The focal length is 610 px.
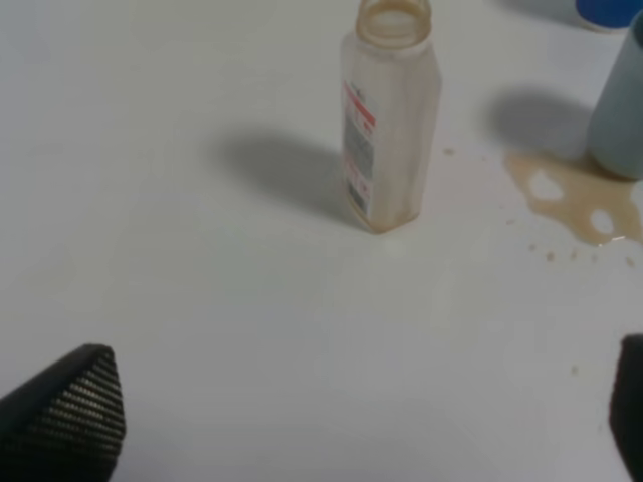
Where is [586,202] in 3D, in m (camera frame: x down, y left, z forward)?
(-0.023, -0.173, 0.401)

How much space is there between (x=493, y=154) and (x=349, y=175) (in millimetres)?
123

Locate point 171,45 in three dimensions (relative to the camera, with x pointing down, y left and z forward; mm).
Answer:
(-162, 126, 521)

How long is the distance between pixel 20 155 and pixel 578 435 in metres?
0.400

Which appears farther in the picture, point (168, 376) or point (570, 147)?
point (570, 147)

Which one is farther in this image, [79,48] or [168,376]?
[79,48]

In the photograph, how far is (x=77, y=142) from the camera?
0.449 meters

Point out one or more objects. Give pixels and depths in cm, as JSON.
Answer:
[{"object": "bottle", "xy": [387, 114], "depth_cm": 31.1}]

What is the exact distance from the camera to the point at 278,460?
30.0 centimetres

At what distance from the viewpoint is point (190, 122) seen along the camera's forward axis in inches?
18.13

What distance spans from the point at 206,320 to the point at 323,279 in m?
0.073

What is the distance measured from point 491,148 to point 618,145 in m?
0.080

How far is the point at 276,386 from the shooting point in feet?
1.068

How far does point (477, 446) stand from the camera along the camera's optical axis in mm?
303

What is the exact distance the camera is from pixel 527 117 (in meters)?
0.454

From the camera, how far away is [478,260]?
0.374 meters

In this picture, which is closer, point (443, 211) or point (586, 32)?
point (443, 211)

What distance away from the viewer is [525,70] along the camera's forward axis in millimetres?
489
